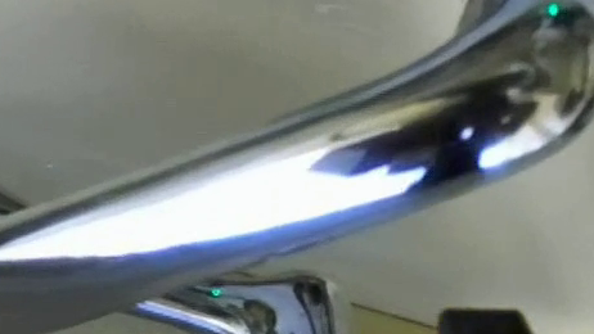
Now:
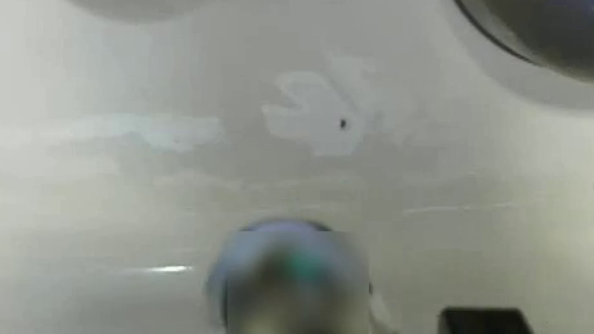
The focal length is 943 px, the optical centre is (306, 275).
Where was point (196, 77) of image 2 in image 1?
out of view
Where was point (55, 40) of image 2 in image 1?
out of view
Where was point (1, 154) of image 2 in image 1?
out of view
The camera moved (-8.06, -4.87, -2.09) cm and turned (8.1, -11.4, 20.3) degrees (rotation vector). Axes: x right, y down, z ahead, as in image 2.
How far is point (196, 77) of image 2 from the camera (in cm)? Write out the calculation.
Same point in image 1: out of view, so can't triangulate
Depth by eye ≈ 48.4 cm
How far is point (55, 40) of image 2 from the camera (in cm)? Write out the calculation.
Same point in image 1: out of view, so can't triangulate
Depth by eye ≈ 46.8 cm
